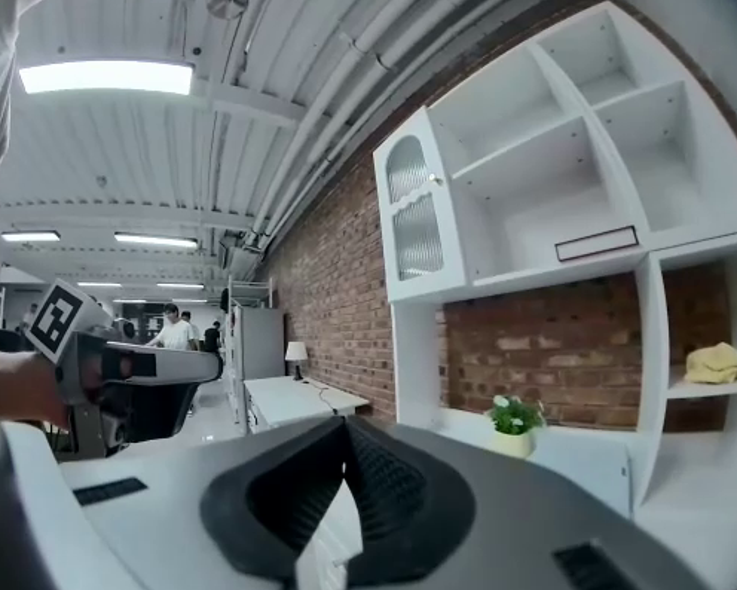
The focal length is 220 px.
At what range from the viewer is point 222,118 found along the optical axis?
134.3 centimetres

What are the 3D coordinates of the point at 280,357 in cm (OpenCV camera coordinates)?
(-102.5, 72.9, 242.5)

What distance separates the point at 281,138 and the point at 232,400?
10.471 feet

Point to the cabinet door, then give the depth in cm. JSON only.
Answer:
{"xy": [418, 219], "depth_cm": 69.3}

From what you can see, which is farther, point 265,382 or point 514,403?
point 265,382

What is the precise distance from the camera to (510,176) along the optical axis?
57.1 cm

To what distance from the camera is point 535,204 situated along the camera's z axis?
61.5 centimetres

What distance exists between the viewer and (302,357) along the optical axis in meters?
1.943

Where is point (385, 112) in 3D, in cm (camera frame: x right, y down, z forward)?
(13.8, -121.2, 127.5)

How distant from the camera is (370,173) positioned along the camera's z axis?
55.61 inches

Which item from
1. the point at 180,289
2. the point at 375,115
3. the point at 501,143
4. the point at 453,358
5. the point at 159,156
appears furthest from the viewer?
the point at 180,289

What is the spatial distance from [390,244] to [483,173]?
36.9 centimetres

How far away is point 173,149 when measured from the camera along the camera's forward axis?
1.475 metres

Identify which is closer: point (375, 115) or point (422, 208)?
point (422, 208)

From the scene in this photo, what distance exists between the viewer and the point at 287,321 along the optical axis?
261.3 centimetres

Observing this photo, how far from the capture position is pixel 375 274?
4.393 feet

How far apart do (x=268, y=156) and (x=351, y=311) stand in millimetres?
1767

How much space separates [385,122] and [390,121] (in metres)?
0.047
